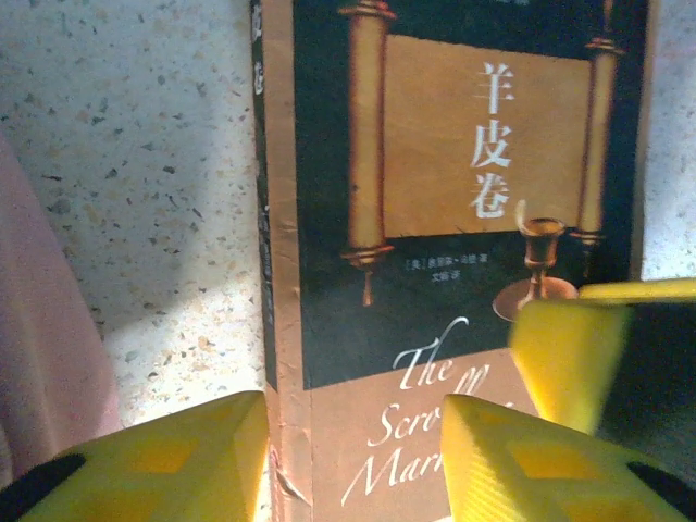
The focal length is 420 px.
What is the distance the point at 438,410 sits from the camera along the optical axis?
0.488 ft

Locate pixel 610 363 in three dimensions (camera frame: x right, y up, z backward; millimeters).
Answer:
(51, -20, -82)

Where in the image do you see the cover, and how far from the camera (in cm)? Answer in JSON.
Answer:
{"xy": [436, 218], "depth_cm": 13.4}

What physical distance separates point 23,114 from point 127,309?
2.06 inches

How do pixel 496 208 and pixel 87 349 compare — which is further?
pixel 496 208

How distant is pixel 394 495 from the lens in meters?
0.148

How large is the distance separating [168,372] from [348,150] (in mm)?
81

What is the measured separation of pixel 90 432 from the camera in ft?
0.366

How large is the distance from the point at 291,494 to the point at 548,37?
0.169 metres

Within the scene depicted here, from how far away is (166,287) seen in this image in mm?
117

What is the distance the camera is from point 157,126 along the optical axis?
4.30 inches

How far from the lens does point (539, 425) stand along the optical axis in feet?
0.243

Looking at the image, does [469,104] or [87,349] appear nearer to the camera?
[87,349]

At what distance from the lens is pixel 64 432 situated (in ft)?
0.351

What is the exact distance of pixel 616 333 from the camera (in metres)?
0.081

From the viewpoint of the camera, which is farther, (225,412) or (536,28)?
(536,28)

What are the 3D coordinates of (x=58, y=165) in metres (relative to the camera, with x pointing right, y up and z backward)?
(-0.070, 0.023, -0.102)

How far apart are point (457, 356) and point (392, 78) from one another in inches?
3.66
